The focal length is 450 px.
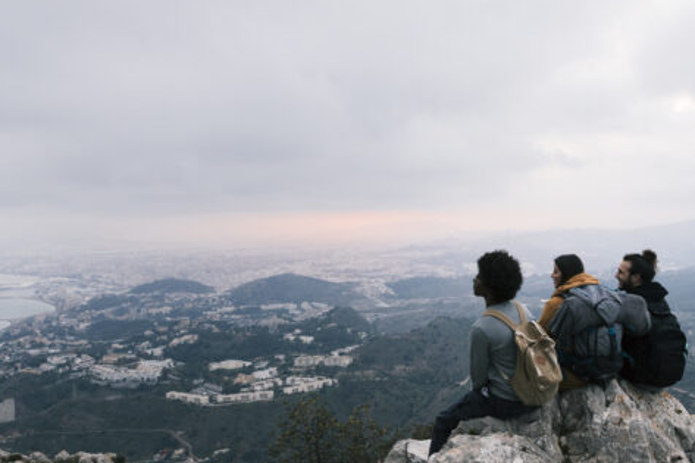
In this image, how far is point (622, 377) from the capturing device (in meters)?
8.31

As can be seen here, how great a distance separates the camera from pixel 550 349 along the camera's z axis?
6.55 m

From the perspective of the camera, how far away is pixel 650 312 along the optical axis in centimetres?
774

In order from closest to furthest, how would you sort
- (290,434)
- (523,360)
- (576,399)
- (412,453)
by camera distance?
(523,360)
(576,399)
(412,453)
(290,434)

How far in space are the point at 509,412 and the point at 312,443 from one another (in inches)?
708

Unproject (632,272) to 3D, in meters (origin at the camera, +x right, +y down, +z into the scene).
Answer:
(5.50, 0.93, 7.89)

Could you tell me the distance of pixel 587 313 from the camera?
6878mm

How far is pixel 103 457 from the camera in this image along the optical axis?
1174 inches

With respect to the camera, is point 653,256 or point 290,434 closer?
point 653,256

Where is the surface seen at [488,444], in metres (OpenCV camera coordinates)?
(2.23, 3.29, 6.92)

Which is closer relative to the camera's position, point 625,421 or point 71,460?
point 625,421

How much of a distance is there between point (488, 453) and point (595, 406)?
7.92 feet

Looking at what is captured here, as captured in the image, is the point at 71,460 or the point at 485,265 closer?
the point at 485,265

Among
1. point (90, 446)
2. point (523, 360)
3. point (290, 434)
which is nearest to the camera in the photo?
point (523, 360)

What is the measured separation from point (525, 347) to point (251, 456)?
297 feet

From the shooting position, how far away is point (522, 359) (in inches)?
255

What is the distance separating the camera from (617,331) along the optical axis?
7129 millimetres

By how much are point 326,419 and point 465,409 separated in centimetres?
1819

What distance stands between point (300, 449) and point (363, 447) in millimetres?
3736

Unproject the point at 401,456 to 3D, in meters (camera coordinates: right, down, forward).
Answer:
(1.49, 5.42, 11.29)

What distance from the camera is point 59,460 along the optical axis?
29061 mm

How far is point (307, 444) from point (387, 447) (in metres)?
3.73

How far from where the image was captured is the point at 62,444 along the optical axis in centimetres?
9443
